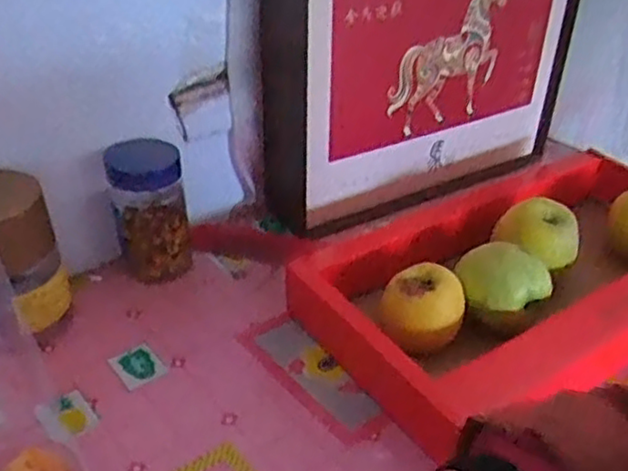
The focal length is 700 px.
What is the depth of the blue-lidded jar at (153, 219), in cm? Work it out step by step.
Opposite edges: (138, 137), (158, 282)
True size ≈ 13.4 cm
Apparent size = √((158 − 138)² + (282 − 137)²) = 146 px
Depth = focal length × true size ÷ apparent size = 700 × 13.4 ÷ 146 = 64.2 cm
